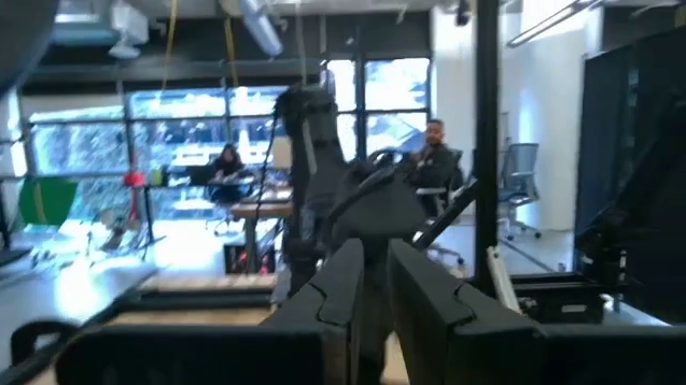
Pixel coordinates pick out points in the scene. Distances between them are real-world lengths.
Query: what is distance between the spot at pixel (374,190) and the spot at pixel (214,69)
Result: 4.60 metres
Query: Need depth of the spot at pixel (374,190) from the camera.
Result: 0.26 metres
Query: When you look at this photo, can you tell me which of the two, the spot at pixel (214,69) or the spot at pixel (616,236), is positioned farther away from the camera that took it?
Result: the spot at pixel (214,69)
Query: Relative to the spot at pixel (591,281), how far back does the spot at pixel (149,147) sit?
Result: 3.62 metres
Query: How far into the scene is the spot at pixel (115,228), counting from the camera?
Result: 3.71 metres
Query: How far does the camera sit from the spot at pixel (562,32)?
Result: 3.45 metres
